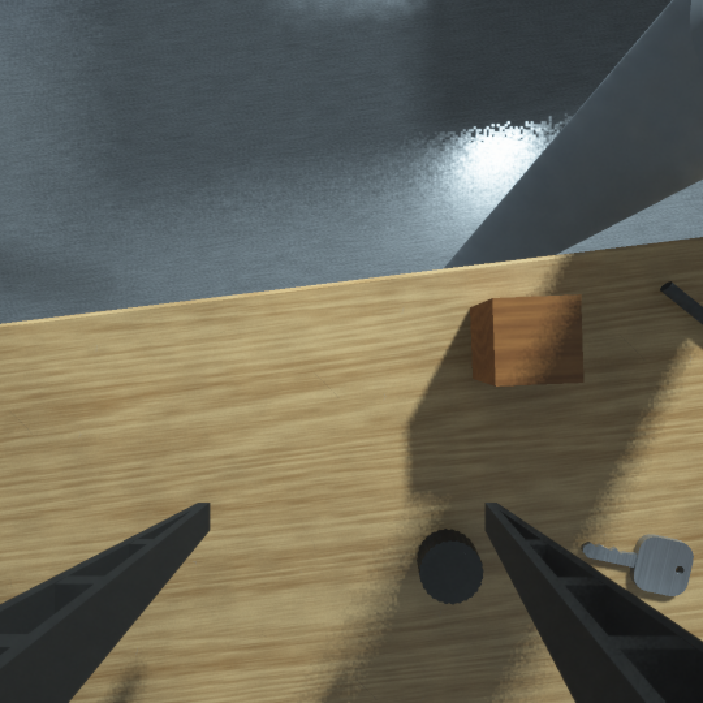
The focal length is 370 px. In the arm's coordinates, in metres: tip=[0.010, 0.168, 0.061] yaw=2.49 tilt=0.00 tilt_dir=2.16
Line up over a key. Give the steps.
Key: at (651, 563)
Where the gripper would land: (356, 460)
Error right in the image ≈ 0.143 m
Error up in the image ≈ -0.048 m
Image right, in the arm's axes = (cos(yaw), sin(yaw)) = (cos(2.49), sin(2.49)) = (-0.795, 0.606)
Image up, in the arm's axes = (-sin(yaw), cos(yaw)) = (-0.606, -0.795)
Move = error right · image right + error up · image up = 0.143 · (-0.795, 0.606) + (-0.048) · (-0.606, -0.795) = (-0.085, 0.125) m
Goal = tip + move = (0.010, 0.168) + (-0.085, 0.125) = (-0.075, 0.293) m
Length of the move = √((-0.085)² + 0.125²) = 0.151 m
Lined up before the move (within 0.02 m)? 0.151 ≥ 0.02, so no
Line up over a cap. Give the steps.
Cap: at (449, 566)
Where the gripper would land: (356, 460)
Error right in the image ≈ 0.043 m
Error up in the image ≈ -0.045 m
Image right, in the arm's axes = (cos(yaw), sin(yaw)) = (cos(2.49), sin(2.49)) = (-0.795, 0.606)
Image up, in the arm's axes = (-sin(yaw), cos(yaw)) = (-0.606, -0.795)
Move = error right · image right + error up · image up = 0.043 · (-0.795, 0.606) + (-0.045) · (-0.606, -0.795) = (-0.007, 0.062) m
Goal = tip + move = (0.010, 0.168) + (-0.007, 0.062) = (0.003, 0.230) m
Length of the move = √((-0.007)² + 0.062²) = 0.062 m
Lined up before the move (within 0.02 m)? 0.062 ≥ 0.02, so no
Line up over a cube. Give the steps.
Cube: at (527, 340)
Where the gripper would land: (356, 460)
Error right in the image ≈ 0.069 m
Error up in the image ≈ 0.059 m
Image right, in the arm's axes = (cos(yaw), sin(yaw)) = (cos(2.49), sin(2.49)) = (-0.795, 0.606)
Image up, in the arm's axes = (-sin(yaw), cos(yaw)) = (-0.606, -0.795)
Move = error right · image right + error up · image up = 0.069 · (-0.795, 0.606) + 0.059 · (-0.606, -0.795) = (-0.091, -0.005) m
Goal = tip + move = (0.010, 0.168) + (-0.091, -0.005) = (-0.081, 0.163) m
Length of the move = √((-0.091)² + (-0.005)²) = 0.091 m
Lined up before the move (within 0.02 m)? 0.091 ≥ 0.02, so no
